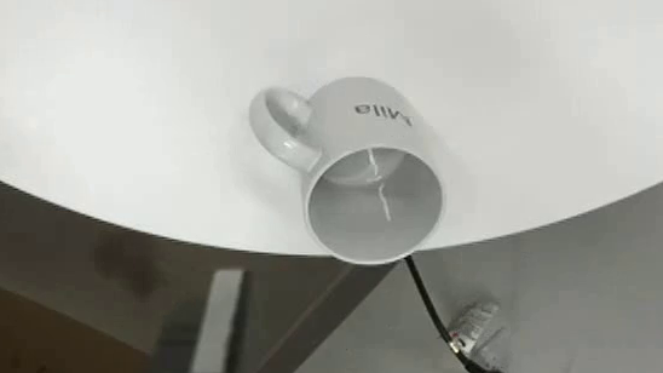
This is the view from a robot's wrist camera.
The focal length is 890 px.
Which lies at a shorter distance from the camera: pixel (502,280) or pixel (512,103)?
pixel (512,103)
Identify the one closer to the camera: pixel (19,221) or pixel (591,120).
pixel (591,120)
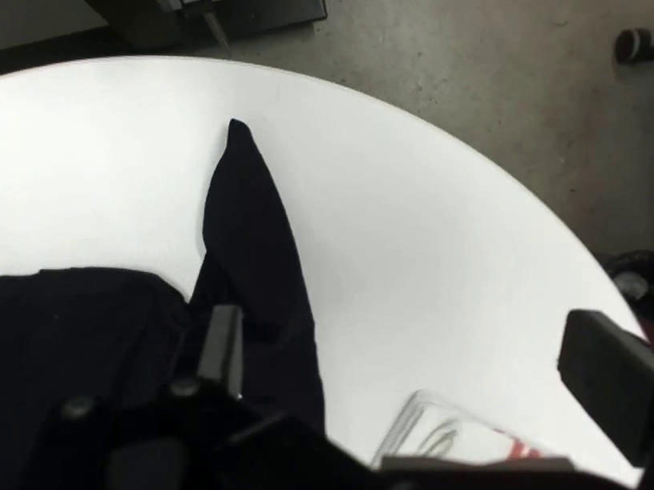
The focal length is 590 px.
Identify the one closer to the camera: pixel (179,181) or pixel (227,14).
pixel (179,181)
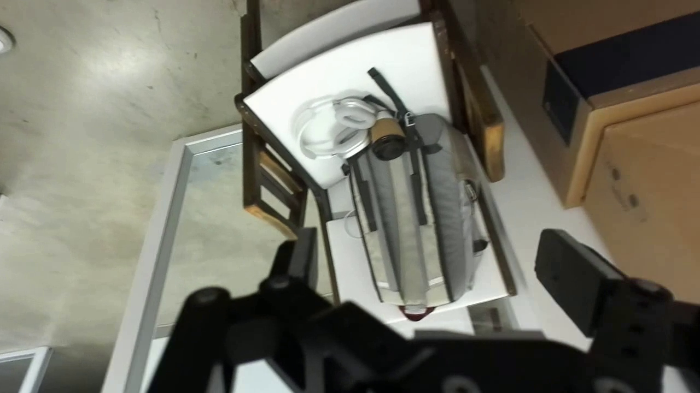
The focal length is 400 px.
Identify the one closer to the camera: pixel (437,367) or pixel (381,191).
pixel (437,367)
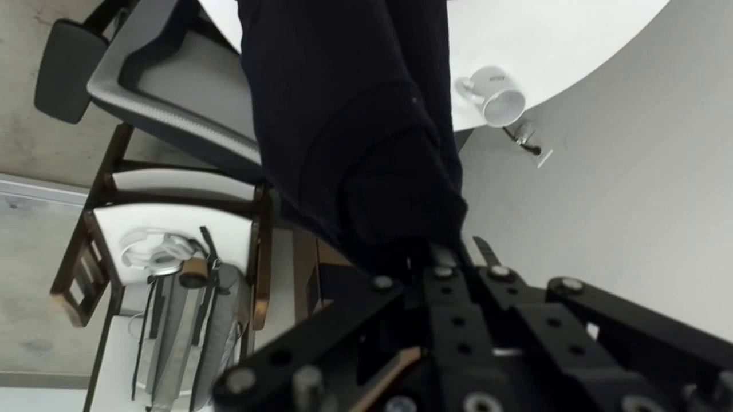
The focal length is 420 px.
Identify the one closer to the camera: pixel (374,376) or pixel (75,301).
pixel (374,376)
